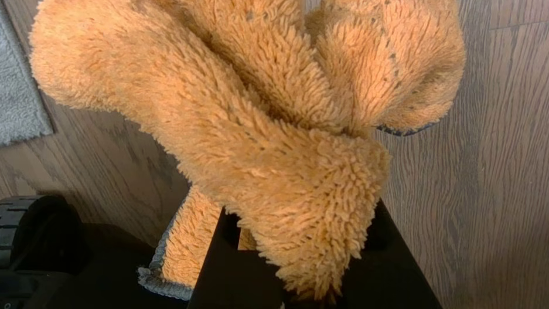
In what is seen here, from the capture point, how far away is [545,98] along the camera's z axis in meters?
0.450

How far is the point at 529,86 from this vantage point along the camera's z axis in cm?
44.3

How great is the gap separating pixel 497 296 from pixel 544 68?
0.358m

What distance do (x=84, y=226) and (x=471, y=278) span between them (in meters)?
0.579

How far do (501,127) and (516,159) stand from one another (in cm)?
5.4

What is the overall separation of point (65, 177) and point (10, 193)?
0.091 metres

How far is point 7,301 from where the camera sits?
0.328 m

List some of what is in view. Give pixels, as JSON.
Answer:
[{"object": "fluffy orange-yellow cloth", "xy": [239, 80]}]

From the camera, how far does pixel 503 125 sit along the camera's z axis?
46.7 centimetres

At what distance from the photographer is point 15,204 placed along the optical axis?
0.434 meters

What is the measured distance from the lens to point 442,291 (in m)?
0.592

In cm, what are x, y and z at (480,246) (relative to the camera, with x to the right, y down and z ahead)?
(29.5, 13.2, 55.4)

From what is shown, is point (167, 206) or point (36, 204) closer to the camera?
point (36, 204)

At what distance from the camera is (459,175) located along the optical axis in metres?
0.500

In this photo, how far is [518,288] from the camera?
0.586 meters

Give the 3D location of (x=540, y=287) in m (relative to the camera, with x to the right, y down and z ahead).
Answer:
(0.401, 0.200, 0.582)

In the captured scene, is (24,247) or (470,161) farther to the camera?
(470,161)

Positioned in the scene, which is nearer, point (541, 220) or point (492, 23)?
point (492, 23)
